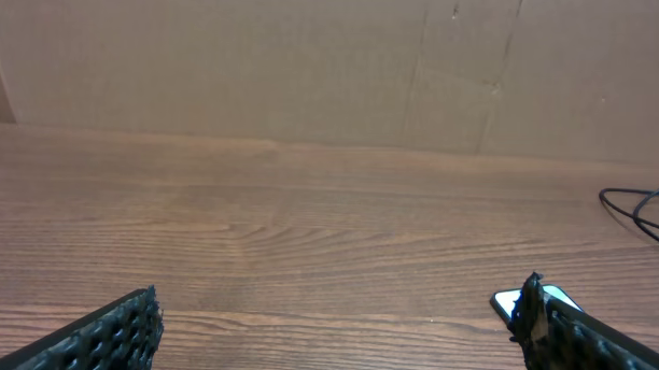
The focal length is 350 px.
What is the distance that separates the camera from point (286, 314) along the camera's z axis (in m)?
0.296

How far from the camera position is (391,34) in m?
0.542

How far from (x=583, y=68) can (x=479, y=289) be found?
1.561 feet

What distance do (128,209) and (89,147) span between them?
0.664ft

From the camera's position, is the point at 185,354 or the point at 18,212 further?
the point at 18,212

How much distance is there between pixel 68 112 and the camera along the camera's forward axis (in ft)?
1.884

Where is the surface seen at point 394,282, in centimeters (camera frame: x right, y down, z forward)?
(6.3, 9.4, 33.9)

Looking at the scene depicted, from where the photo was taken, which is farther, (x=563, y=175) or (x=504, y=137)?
(x=504, y=137)

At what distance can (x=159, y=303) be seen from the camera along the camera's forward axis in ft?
0.961

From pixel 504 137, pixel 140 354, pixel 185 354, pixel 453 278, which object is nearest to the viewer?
pixel 140 354

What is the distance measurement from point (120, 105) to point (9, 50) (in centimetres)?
16.7

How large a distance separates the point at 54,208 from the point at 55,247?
7.8 cm

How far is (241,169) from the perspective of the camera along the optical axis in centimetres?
50.7

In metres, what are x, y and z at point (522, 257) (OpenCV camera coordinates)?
(0.215, 0.081, 0.387)

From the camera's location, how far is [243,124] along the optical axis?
59.9 centimetres

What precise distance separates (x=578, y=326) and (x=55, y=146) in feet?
2.150

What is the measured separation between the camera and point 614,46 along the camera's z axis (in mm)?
568

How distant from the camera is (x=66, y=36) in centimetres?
51.9

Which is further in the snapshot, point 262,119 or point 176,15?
point 262,119

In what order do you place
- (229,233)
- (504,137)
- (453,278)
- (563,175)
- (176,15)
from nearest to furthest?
(453,278)
(229,233)
(176,15)
(563,175)
(504,137)

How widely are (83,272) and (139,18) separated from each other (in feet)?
1.269

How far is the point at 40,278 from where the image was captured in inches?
12.00

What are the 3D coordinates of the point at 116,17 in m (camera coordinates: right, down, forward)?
(-0.315, -0.248, 0.511)
